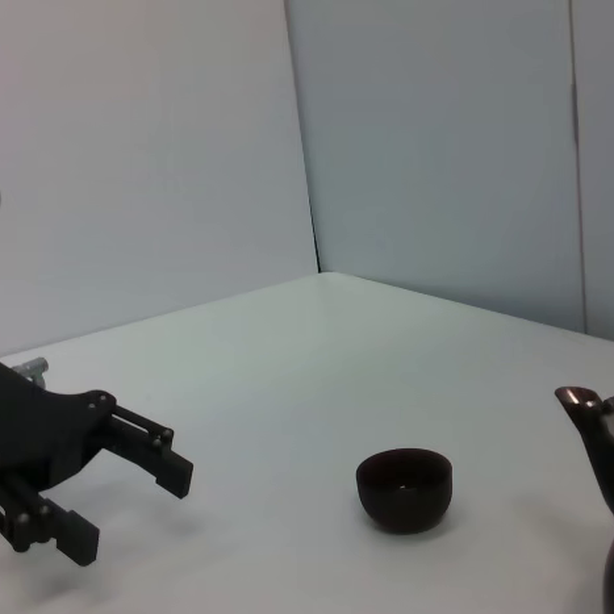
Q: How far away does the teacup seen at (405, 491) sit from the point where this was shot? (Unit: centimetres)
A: Maybe 40.5 cm.
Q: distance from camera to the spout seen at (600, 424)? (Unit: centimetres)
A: 33.9 cm from the camera.
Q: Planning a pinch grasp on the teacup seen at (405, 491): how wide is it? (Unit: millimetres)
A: Roughly 48 mm.
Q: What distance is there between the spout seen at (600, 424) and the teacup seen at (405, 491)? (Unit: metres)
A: Roughly 0.108 m in a straight line.
